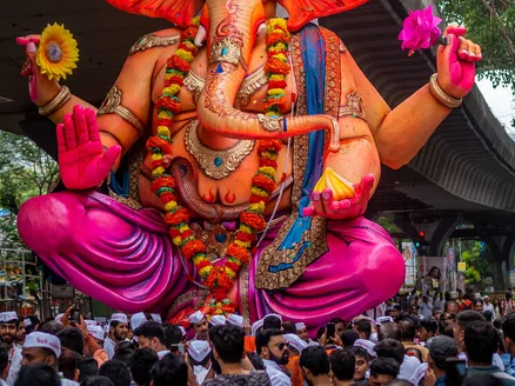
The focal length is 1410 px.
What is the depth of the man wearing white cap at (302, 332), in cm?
1036.7
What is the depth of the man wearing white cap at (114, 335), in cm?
1085.2
